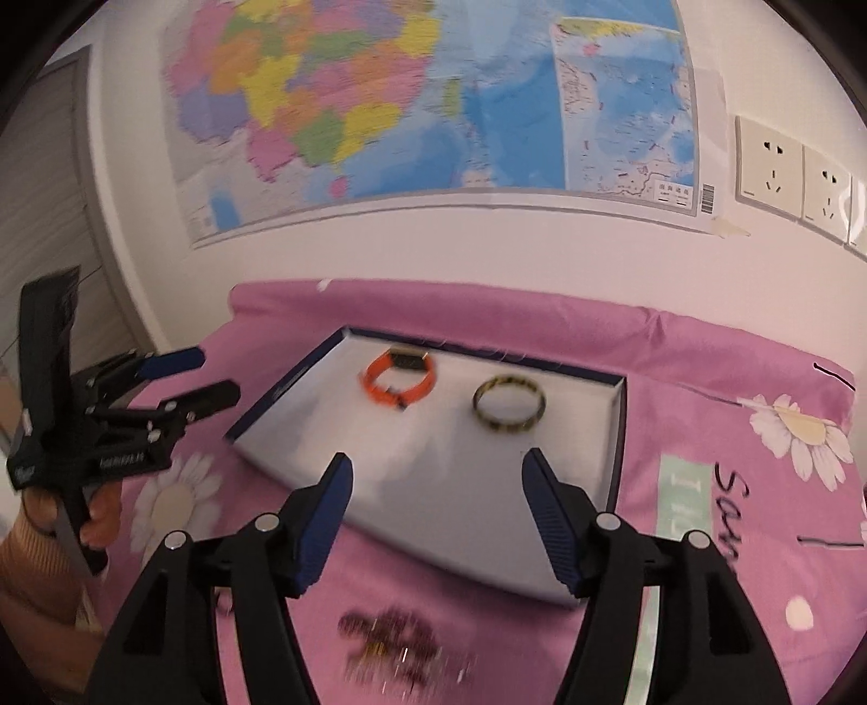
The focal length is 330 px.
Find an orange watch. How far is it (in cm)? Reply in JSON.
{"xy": [401, 358], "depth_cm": 32.6}
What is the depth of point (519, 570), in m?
0.170
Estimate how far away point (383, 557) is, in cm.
18.9
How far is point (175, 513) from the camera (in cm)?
21.9
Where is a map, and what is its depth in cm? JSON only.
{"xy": [299, 106], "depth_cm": 30.4}
